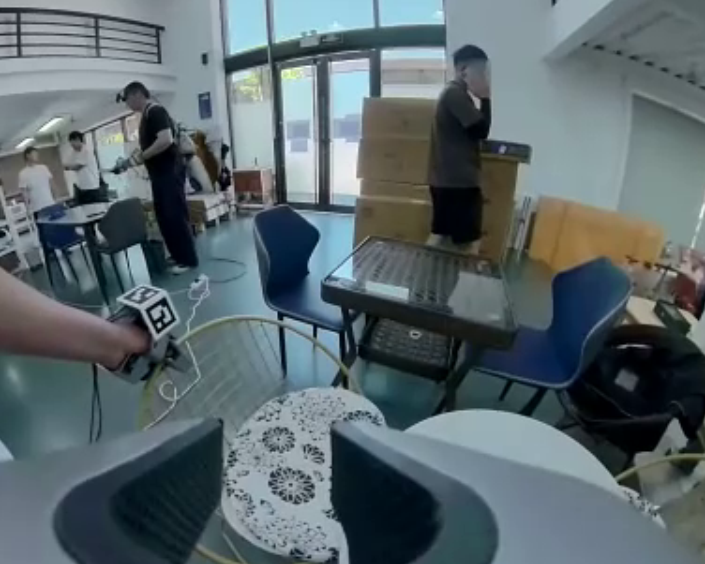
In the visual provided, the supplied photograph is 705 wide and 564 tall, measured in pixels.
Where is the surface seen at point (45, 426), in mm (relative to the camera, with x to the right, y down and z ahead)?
(-1497, 759, 815)

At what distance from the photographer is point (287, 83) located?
10.946 feet

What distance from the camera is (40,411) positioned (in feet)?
2.83

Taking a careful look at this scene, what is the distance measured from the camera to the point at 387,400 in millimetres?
1425

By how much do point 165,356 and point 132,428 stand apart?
1.06m

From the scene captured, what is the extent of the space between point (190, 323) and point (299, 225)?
112.0cm

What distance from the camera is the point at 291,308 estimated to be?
4.112 feet

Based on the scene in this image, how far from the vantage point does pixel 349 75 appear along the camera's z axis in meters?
3.20

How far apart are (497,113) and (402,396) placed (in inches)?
124.09

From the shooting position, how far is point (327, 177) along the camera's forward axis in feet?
12.57

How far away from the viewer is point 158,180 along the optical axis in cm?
192.2

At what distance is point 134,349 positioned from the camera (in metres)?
0.37

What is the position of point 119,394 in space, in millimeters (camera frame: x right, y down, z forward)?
(-1224, 624, 1141)

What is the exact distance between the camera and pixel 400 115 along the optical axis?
85.24 inches

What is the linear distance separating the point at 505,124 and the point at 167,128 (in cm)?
337.6

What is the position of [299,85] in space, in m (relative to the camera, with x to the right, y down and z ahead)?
(-0.586, -2.616, 3.330)

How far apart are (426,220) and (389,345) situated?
1348 millimetres
